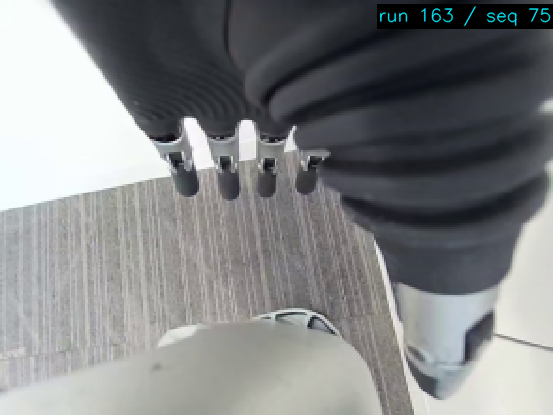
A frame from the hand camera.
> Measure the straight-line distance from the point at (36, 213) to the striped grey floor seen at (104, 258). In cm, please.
24.5 cm.
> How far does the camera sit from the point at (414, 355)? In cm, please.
10.8 cm.
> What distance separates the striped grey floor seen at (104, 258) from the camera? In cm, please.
65.5 cm.
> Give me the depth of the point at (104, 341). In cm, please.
62.1 cm.
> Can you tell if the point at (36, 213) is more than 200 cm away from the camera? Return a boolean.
False
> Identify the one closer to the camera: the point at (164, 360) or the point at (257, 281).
The point at (164, 360).
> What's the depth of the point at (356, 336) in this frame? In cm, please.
55.6 cm.
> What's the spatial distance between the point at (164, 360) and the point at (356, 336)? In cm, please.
48.9 cm.
